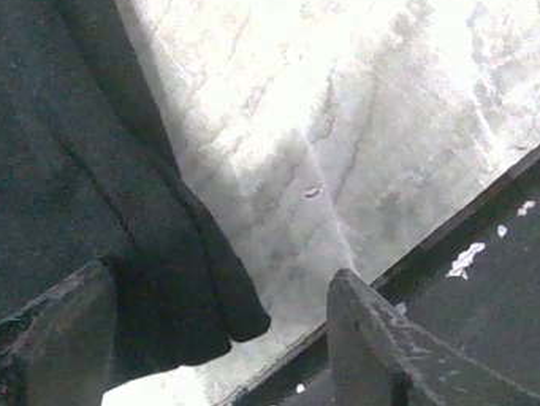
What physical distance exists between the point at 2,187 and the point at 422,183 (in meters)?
0.09

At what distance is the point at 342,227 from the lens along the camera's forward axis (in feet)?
0.50

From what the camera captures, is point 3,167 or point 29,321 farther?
point 3,167

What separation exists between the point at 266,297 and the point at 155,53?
60 millimetres

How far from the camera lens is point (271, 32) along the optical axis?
0.14 meters

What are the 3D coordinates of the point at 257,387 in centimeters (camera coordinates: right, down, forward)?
(-0.3, 4.4, 16.5)

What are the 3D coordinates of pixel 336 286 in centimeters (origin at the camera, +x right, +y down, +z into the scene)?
(1.3, 1.7, 13.8)

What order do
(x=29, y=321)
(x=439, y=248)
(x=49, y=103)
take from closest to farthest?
(x=29, y=321)
(x=49, y=103)
(x=439, y=248)

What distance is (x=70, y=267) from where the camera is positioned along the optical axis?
14.8 cm

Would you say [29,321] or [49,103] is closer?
[29,321]

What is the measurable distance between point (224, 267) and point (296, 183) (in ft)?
0.08

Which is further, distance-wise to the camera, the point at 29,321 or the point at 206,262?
the point at 206,262

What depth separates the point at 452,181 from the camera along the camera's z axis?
14.9cm

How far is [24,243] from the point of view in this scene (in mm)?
146

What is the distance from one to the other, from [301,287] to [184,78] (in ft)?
0.18

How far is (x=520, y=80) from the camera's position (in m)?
0.14

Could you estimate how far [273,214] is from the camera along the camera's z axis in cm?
15.0

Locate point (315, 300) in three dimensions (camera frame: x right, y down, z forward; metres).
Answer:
(0.010, 0.022, 0.157)

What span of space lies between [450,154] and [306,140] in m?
0.03

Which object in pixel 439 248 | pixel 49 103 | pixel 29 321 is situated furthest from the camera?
pixel 439 248

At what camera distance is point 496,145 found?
147mm

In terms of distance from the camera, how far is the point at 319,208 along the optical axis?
0.15 meters

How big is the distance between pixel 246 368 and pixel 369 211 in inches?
1.89
